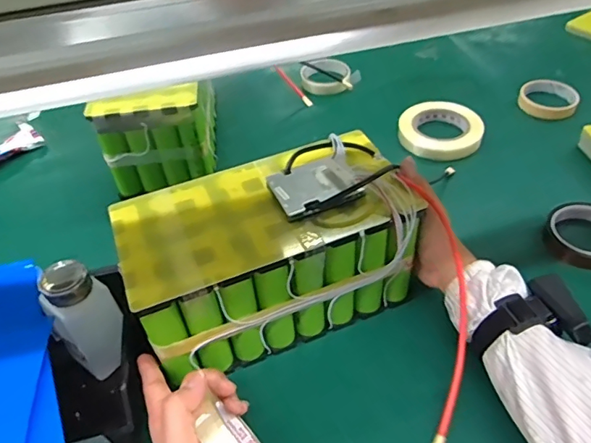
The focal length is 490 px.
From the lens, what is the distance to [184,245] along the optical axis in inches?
17.23

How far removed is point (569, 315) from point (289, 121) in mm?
553

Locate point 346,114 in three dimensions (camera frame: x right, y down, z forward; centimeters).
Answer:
(8.9, -18.6, 86.0)

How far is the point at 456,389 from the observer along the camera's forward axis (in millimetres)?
453

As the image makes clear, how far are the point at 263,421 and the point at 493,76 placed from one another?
0.66 m

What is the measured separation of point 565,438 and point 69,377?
44.6cm

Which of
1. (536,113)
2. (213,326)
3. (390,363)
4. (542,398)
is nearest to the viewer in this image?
(542,398)

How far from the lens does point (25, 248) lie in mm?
818

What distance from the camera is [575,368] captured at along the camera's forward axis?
402mm

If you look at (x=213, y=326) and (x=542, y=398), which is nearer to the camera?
(x=542, y=398)

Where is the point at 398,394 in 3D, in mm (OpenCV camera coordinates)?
(99, 166, 474)

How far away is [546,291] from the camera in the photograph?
47.1cm

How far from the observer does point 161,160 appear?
0.67 m

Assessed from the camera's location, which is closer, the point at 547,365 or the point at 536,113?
the point at 547,365

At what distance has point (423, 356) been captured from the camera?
501mm

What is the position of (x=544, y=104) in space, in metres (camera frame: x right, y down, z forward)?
(0.395, -0.186, 0.786)

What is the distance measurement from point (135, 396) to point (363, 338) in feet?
0.76

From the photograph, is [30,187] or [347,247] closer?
[347,247]

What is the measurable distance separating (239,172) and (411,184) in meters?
0.17

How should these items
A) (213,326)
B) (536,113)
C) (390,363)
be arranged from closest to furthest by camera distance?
(213,326)
(390,363)
(536,113)

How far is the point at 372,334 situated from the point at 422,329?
0.05m

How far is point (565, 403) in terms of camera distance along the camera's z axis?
0.39 metres

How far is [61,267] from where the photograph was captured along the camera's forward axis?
45.6cm
